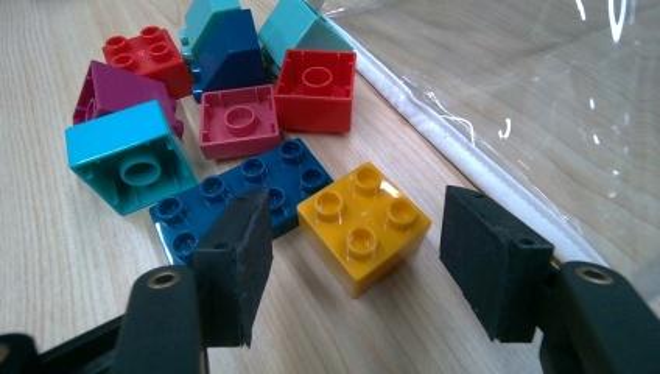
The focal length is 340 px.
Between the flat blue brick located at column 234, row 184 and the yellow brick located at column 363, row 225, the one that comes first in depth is the yellow brick.
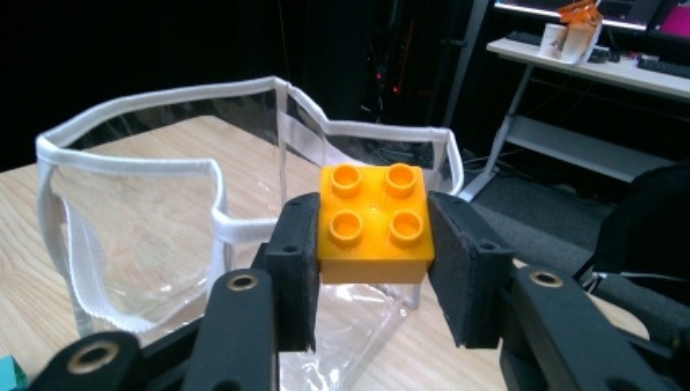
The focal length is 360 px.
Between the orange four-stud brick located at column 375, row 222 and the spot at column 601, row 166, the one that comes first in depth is the orange four-stud brick located at column 375, row 222.
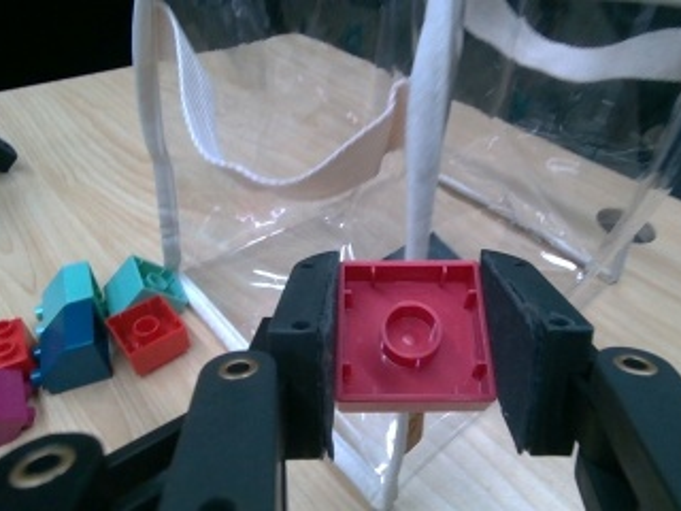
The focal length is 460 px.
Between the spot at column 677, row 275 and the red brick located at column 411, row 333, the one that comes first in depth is the red brick located at column 411, row 333.
